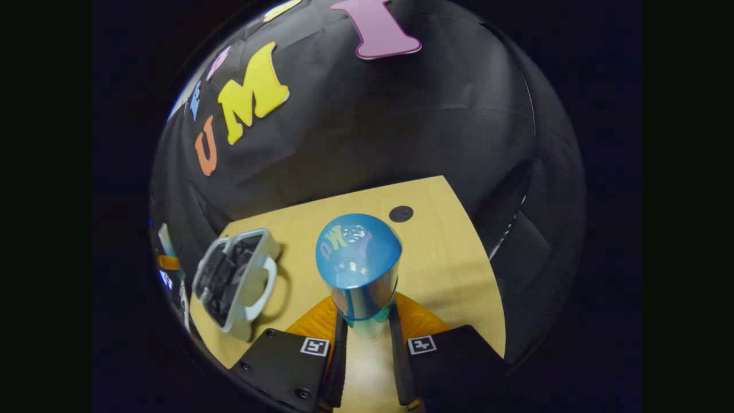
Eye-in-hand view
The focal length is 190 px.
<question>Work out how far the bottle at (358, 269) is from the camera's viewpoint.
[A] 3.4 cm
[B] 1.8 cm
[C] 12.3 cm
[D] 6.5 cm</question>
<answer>D</answer>
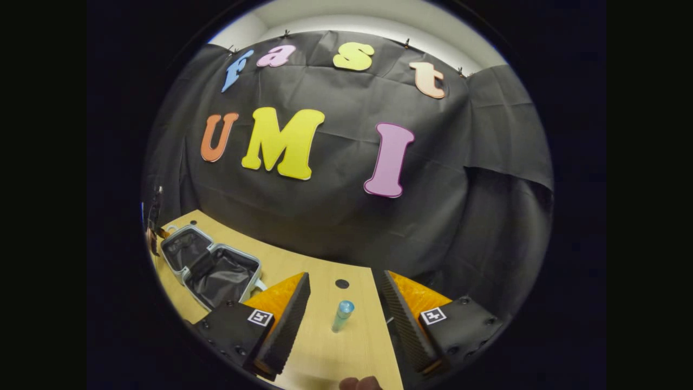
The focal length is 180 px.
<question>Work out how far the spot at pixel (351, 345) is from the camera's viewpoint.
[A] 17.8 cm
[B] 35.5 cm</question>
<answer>B</answer>
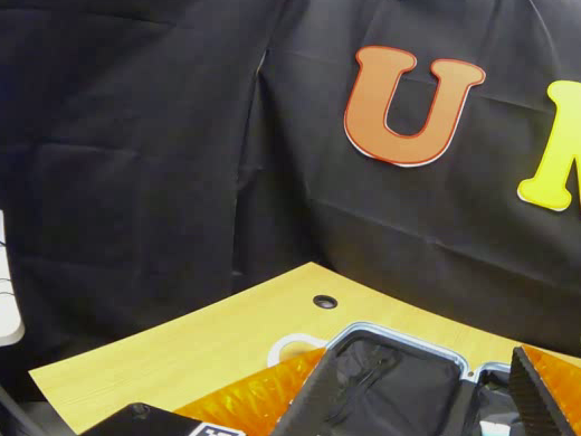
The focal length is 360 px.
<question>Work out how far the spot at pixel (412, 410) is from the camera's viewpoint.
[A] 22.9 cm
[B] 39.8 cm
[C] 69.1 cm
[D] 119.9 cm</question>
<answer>B</answer>
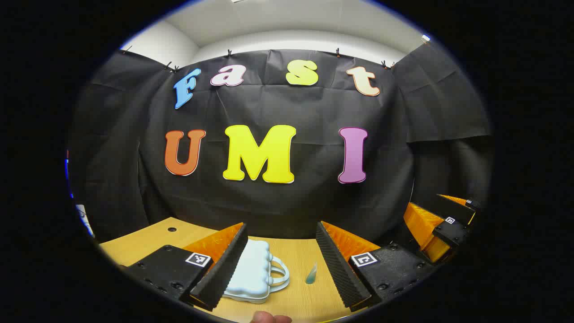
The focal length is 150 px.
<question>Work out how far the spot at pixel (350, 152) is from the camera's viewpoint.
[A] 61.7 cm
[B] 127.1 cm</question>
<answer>A</answer>
